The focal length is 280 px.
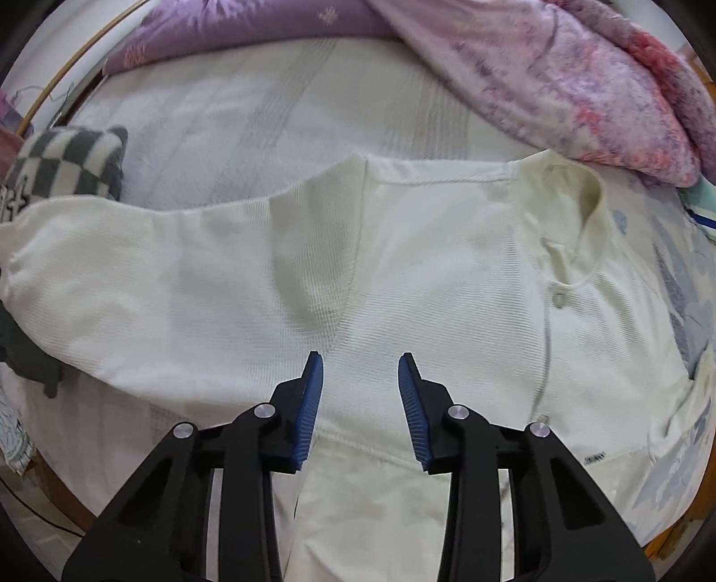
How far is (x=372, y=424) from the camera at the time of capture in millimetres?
209

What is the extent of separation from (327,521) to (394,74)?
0.540 meters

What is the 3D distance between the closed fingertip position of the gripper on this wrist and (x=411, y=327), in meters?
0.112

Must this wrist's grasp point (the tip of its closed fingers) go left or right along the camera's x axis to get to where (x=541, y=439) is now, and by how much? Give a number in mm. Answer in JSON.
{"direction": "right", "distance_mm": 55}

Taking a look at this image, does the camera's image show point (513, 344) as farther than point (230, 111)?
No

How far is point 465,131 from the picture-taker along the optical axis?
11.02 inches

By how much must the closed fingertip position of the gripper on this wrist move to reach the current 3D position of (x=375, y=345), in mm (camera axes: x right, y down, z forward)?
(14, 8, 99)

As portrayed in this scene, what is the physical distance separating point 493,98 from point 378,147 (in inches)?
7.38

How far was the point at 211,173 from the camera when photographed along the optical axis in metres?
0.267

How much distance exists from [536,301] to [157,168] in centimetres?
48.2

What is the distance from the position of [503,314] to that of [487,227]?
3.51 inches

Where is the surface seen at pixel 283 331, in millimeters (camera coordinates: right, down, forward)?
(-63, 34, 232)

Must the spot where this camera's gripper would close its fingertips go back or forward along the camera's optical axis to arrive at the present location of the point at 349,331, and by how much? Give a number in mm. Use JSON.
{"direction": "forward", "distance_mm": 102}

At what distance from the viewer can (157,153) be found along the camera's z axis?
0.278m

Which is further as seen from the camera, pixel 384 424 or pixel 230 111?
pixel 230 111

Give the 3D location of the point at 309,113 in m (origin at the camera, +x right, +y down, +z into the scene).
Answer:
(-0.058, -0.217, 0.282)

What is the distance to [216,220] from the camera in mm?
255

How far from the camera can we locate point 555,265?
0.245 m

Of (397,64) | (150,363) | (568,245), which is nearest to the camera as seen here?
(150,363)

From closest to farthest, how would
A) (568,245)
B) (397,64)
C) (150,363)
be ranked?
1. (150,363)
2. (568,245)
3. (397,64)

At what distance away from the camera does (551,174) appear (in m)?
0.251

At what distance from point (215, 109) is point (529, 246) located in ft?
1.434

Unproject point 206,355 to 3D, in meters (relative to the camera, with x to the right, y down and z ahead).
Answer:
(-0.140, 0.059, 0.226)

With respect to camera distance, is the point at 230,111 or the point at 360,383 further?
the point at 230,111

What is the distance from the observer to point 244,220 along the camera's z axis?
0.833 ft

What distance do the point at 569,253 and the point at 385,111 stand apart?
10.83 inches

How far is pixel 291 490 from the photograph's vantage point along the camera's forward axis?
0.203 meters
